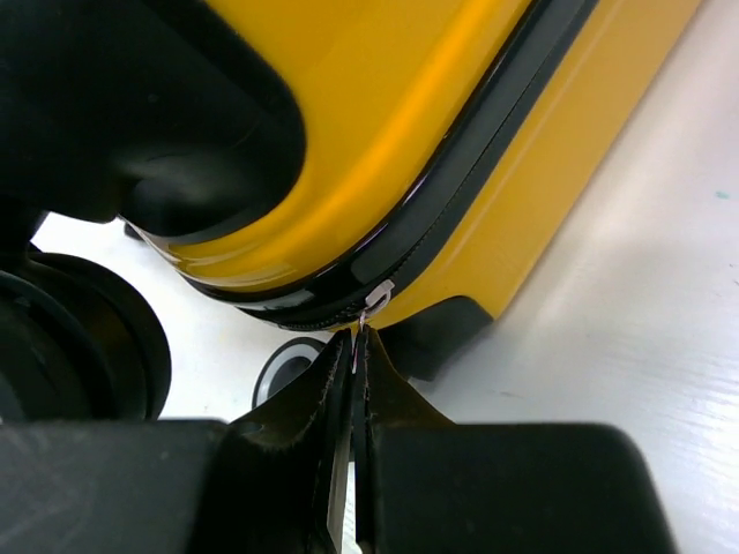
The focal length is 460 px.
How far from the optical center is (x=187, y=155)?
0.088m

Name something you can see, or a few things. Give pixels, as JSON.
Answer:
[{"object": "black-and-white wheel", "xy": [283, 367]}]

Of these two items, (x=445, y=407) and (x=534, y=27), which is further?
(x=445, y=407)

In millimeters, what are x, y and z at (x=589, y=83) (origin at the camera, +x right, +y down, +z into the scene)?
(84, -76, 175)

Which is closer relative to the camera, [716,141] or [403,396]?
[403,396]

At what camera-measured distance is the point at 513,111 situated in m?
0.132

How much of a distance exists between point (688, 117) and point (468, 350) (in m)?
0.148

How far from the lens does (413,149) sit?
11.8 cm

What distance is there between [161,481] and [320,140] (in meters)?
0.085

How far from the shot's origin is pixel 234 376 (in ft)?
1.027

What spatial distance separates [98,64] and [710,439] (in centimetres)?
21.1

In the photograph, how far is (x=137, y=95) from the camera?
78 mm

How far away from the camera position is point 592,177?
8.77 inches

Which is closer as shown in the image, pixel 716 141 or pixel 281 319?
pixel 281 319

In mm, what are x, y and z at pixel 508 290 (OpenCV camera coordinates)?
(62, 4, 207)

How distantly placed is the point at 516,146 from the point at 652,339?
0.099 meters

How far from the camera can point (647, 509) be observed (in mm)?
30

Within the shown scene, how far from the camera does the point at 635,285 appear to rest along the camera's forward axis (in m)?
0.195
